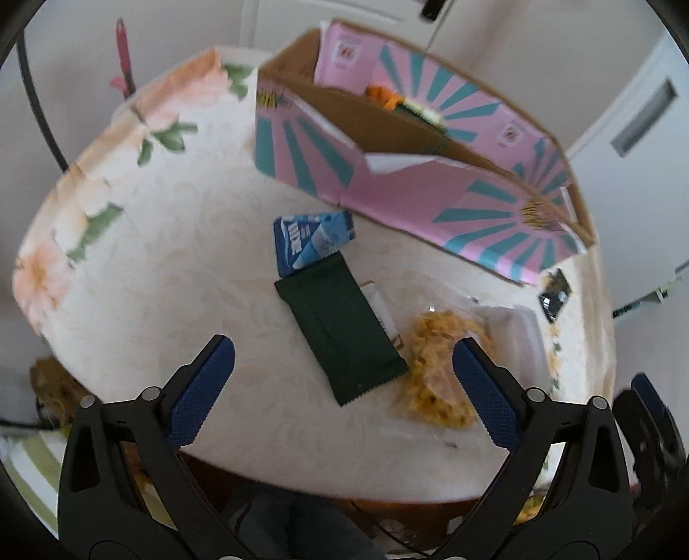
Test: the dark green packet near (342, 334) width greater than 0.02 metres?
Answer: Yes.
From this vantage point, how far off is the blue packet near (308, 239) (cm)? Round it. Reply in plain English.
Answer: The blue packet near (308, 239) lies at roughly 18 centimetres from the camera.
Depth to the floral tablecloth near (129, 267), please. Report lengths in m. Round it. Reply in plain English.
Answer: Looking through the camera, the floral tablecloth near (129, 267) is about 0.15 metres away.
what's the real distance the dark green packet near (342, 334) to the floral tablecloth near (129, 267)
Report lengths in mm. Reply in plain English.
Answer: As the crow flies, the dark green packet near (342, 334) to the floral tablecloth near (129, 267) is 166 millimetres.
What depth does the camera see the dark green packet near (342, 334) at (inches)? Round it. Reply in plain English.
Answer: From the viewpoint of this photo, the dark green packet near (342, 334) is 7 inches away.
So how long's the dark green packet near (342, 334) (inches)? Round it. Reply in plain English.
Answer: The longest side of the dark green packet near (342, 334) is approximately 4 inches.
